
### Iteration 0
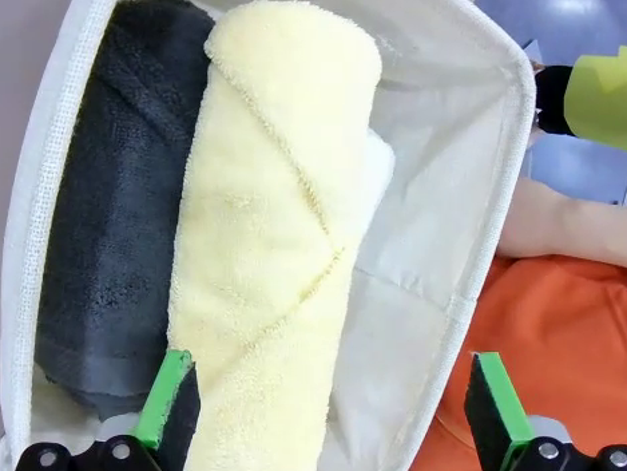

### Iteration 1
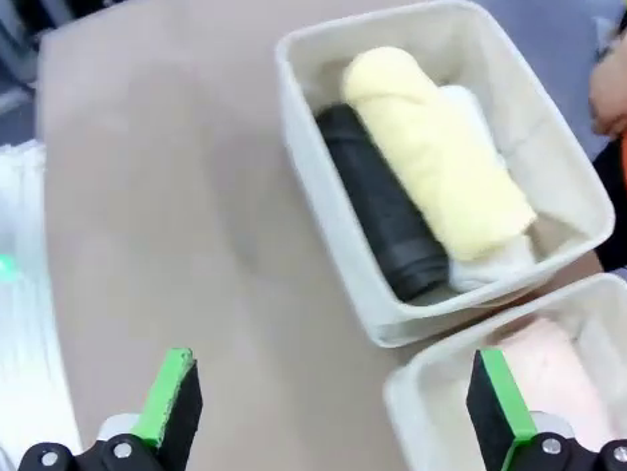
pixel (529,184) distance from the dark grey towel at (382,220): 6.6 inches.
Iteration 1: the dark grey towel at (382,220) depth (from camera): 16.6 inches.
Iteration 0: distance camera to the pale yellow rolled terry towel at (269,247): 7.3 inches.
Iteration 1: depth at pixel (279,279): 19.3 inches.
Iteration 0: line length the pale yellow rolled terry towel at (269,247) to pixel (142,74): 3.7 inches.
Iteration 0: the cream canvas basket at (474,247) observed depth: 10.3 inches.
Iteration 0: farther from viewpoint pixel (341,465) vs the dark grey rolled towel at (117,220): Pixel (341,465).
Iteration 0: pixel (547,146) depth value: 73.3 inches.
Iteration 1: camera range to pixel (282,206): 20.4 inches.
